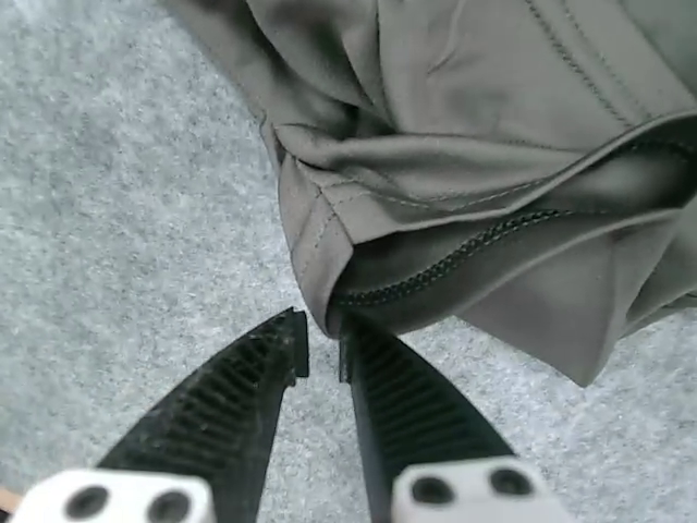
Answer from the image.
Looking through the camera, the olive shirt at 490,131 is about 6 in away.
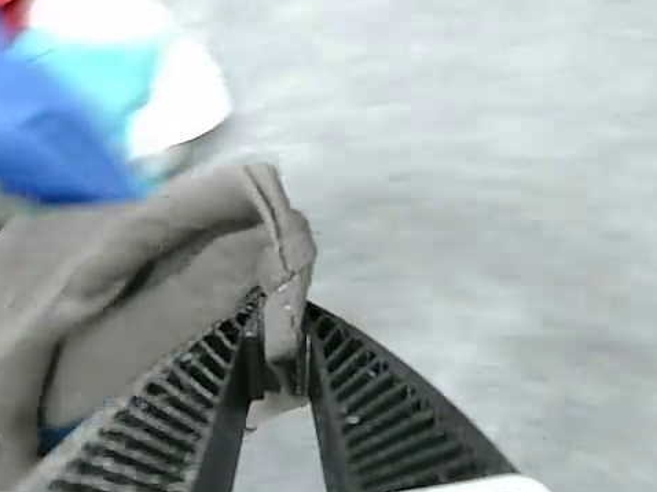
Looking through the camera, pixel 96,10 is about 16 in away.
